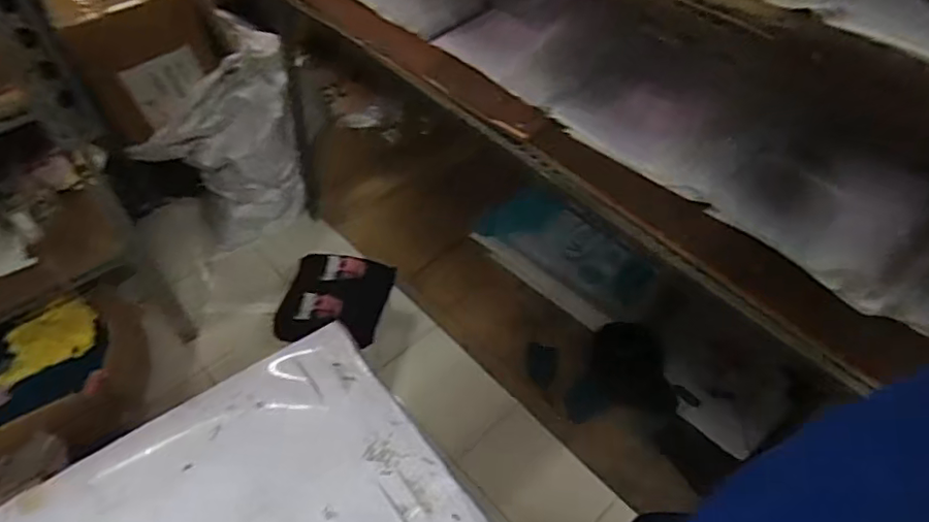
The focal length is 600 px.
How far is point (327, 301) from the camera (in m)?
1.388
